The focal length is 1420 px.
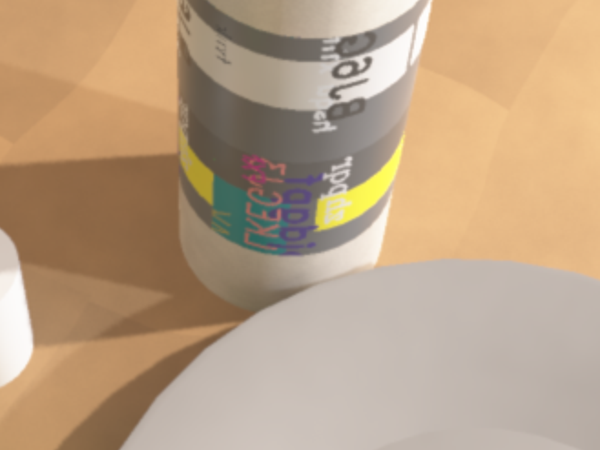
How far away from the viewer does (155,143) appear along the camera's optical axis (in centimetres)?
54.9

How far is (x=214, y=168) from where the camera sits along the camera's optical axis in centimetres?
45.0

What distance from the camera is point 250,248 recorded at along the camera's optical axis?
1.561ft

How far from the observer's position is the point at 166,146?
1.799ft

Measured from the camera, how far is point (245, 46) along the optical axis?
39.4 cm

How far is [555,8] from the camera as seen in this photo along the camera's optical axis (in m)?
0.602

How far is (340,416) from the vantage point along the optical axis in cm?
47.9

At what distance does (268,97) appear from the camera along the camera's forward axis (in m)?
0.408

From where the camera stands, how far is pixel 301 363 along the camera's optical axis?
18.94 inches

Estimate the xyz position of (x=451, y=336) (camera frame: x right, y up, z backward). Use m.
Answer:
(0.052, -0.039, -0.493)

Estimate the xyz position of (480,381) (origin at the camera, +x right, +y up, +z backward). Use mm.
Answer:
(62, -54, -490)

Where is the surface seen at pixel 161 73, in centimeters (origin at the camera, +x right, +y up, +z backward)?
(-5.6, 6.1, -56.8)
